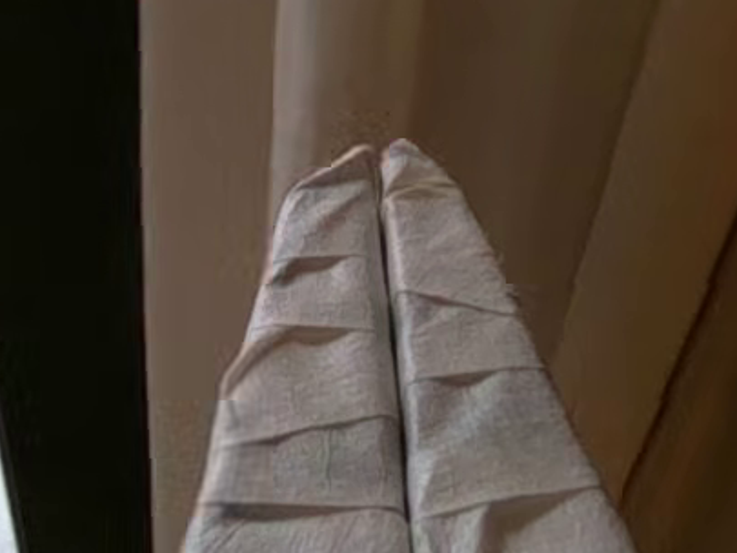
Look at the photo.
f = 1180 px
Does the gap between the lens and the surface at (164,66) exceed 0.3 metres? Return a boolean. true
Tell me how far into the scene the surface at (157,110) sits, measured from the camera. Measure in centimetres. 48.5 centimetres
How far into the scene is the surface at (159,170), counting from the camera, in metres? 0.505 metres
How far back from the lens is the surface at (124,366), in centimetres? 74.4 centimetres
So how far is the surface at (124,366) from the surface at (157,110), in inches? 11.7 inches
